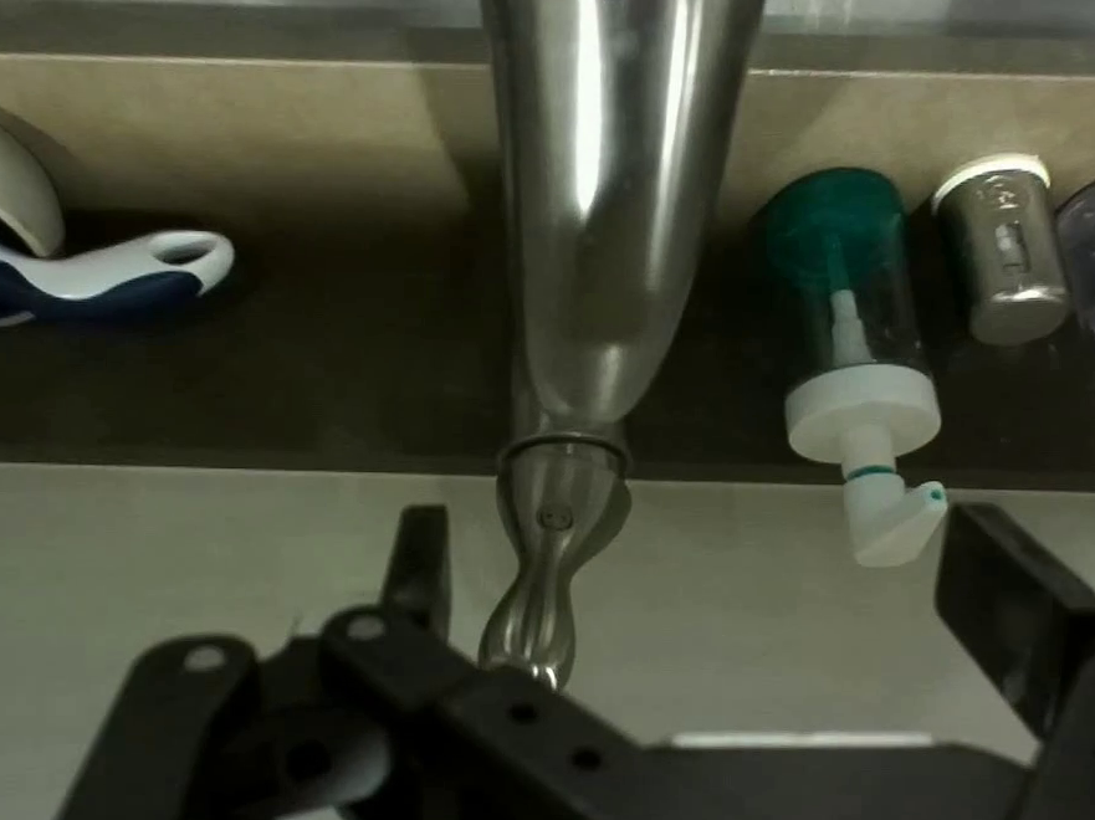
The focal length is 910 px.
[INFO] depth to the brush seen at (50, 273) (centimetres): 39.0
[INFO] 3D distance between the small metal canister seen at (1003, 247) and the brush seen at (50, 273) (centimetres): 39.7
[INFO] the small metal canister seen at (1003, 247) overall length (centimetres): 7.9
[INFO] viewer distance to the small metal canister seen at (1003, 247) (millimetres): 369
